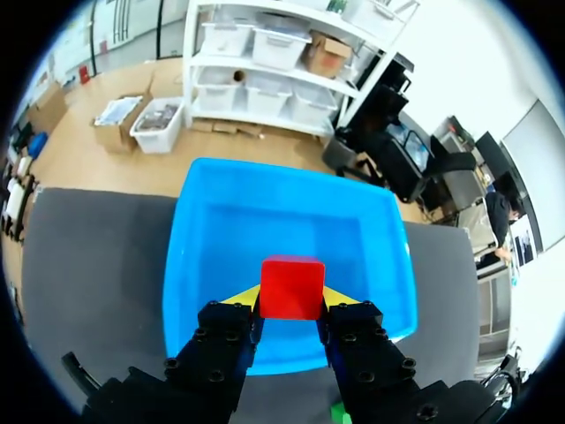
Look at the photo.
The surface at (x=436, y=267) and the red cube at (x=293, y=286): distance, in metres? Roughly is fine.
~0.37 m
The red cube at (x=293, y=286): less than 0.071 m from camera?
no
Which one is more distant from the lens: the surface at (x=291, y=267) or the surface at (x=357, y=104)?
the surface at (x=357, y=104)
How much distance separates the camera from the open blue plastic box at (x=178, y=264), in metres? Roughly is fine.
~0.11 m
Determine the distance from the open blue plastic box at (x=178, y=264) to the surface at (x=338, y=229). In metres, please. Roughly is fine.
~0.19 m
Give the depth of the surface at (x=436, y=267) relative to the camera. In metres, please. Roughly is fine.
~0.29 m
Any idea how far the surface at (x=357, y=104) is from the surface at (x=276, y=140), in metres? Roughly is fine.
~0.64 m
